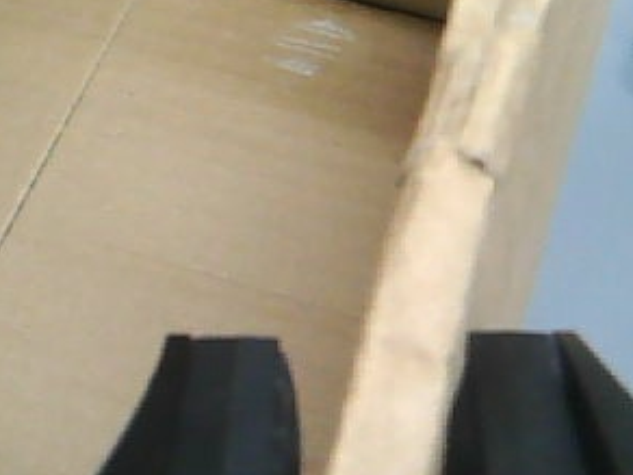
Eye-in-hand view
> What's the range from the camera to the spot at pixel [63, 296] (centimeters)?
About 32.0 cm.
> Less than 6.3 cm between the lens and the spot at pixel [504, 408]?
No.
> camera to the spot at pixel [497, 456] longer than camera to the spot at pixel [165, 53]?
No.
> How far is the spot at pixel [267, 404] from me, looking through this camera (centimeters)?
About 9.8 cm.
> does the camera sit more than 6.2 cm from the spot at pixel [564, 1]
Yes.
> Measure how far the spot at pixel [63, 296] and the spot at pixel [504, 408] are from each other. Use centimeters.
About 23.9 cm.
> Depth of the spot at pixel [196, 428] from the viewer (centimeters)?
About 9.5 cm.
